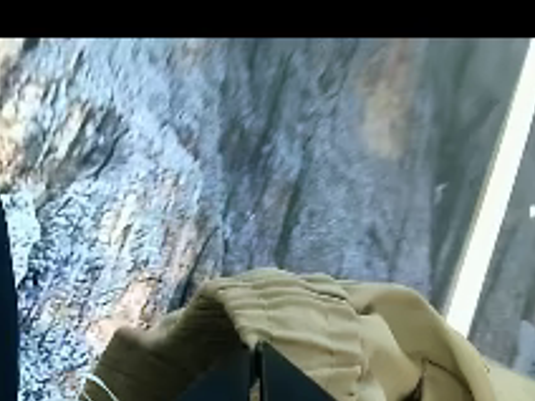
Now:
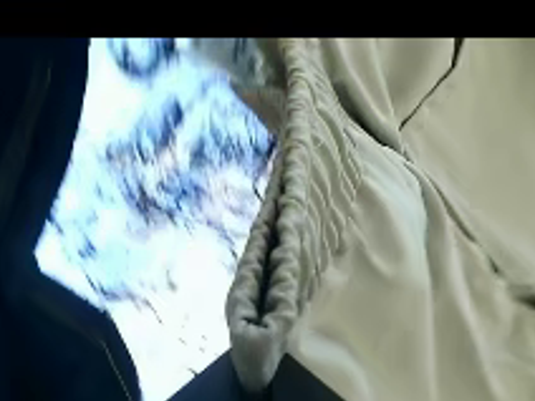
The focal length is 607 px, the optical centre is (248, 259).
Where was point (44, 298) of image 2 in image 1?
out of view
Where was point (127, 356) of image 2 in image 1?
out of view
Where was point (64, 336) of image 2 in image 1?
out of view
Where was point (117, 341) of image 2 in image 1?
out of view
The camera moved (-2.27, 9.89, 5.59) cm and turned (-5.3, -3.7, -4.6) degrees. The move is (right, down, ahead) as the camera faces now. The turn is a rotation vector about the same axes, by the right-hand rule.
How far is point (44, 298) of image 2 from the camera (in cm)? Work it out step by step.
Match in image 1: out of view, so can't triangulate
Depth ≈ 28.9 cm
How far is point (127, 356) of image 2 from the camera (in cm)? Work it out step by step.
Match in image 1: out of view, so can't triangulate
Depth ≈ 30.6 cm
